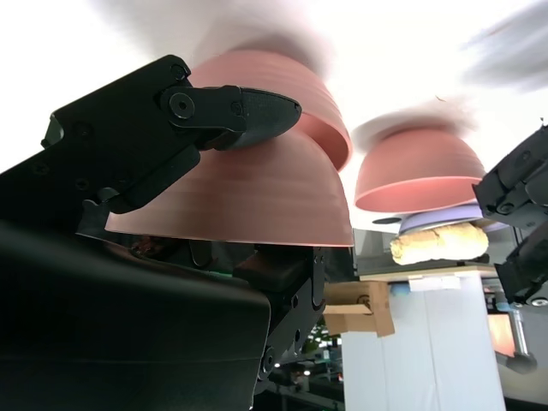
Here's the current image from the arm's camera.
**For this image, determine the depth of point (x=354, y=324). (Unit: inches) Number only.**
68.0

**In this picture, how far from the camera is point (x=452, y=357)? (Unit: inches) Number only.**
61.6

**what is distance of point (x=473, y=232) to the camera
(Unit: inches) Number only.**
22.7

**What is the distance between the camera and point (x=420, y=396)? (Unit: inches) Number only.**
64.0

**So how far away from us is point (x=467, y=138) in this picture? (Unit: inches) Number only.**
12.2

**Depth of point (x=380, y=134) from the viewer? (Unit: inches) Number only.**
11.7

